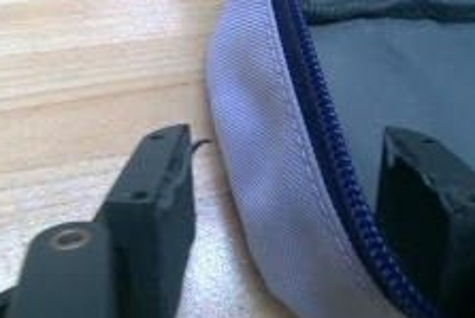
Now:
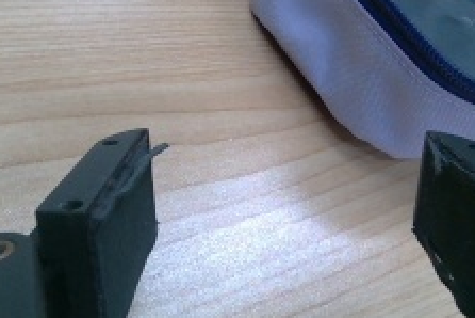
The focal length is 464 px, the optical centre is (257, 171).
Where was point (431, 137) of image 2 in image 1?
on the gripper
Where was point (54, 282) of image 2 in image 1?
on the gripper
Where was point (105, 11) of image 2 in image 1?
out of view
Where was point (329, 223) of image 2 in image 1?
out of view
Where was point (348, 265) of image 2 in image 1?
out of view
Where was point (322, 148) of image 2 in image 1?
out of view
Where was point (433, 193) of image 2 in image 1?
on the gripper
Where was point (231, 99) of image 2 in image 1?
out of view
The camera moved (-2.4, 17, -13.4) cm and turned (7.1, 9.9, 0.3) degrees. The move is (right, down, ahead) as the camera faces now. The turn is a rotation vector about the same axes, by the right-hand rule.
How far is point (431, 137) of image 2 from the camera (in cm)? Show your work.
In image 1: it moves with the camera, so can't triangulate
Estimated depth ≈ 9.6 cm
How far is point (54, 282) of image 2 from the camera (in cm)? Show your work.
In image 1: it moves with the camera, so can't triangulate
Estimated depth ≈ 6.7 cm
